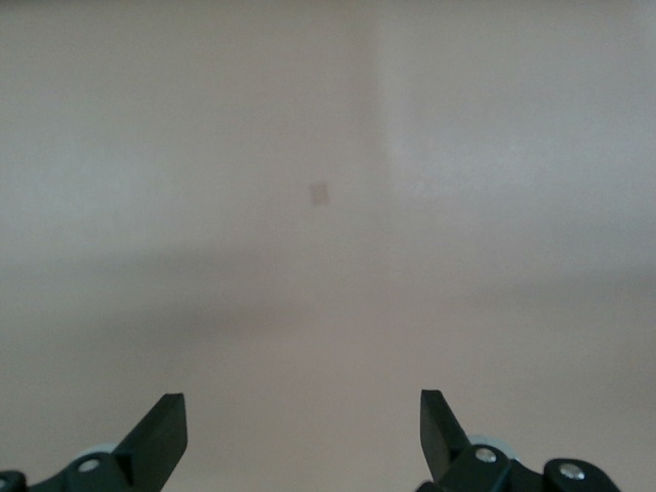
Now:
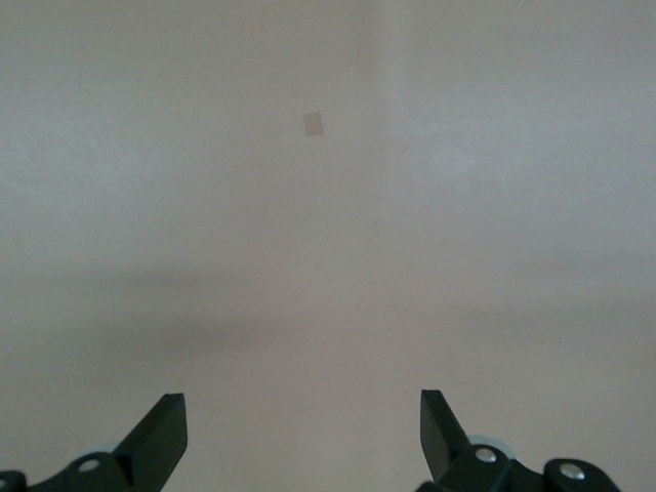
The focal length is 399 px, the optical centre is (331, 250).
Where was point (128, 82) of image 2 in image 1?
[140, 165]
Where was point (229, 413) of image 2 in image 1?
[251, 474]
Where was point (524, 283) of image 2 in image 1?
[536, 336]
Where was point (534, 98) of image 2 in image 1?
[537, 156]
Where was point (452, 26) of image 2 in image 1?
[452, 91]
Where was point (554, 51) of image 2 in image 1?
[554, 109]
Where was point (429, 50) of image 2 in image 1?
[431, 116]
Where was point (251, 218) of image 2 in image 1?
[264, 288]
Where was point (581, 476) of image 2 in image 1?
on the gripper
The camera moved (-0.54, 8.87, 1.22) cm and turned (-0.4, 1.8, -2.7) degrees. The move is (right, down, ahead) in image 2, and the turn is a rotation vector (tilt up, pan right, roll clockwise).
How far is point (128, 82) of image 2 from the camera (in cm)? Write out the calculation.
Same point in image 1: (140, 165)
Lens distortion: small
Without the rotation = (140, 165) rotated by (0.4, -1.8, 2.7) degrees = (128, 151)
Shift in y = 151 - 82 = 69 px
Pixels from centre = 151 - 250 = -99 px
Depth = (focal length * move down - pixels from centre * move ahead) / shift = (399 * 8.87 - (-99) * 1.22) / 69 = (3539.13 - (-120.78)) / 69 = 3659.91 / 69 = 53.0 cm
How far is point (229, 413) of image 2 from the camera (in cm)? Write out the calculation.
Same point in image 1: (251, 474)
Lens distortion: small
Without the rotation = (251, 474) rotated by (0.4, -1.8, 2.7) degrees = (228, 468)
Shift in y = 468 - 413 = 55 px
Pixels from centre = 468 - 250 = 218 px
Depth = (focal length * move down - pixels from centre * move ahead) / shift = (399 * 8.87 - 218 * 1.22) / 55 = (3539.13 - 265.96) / 55 = 3273.17 / 55 = 59.5 cm
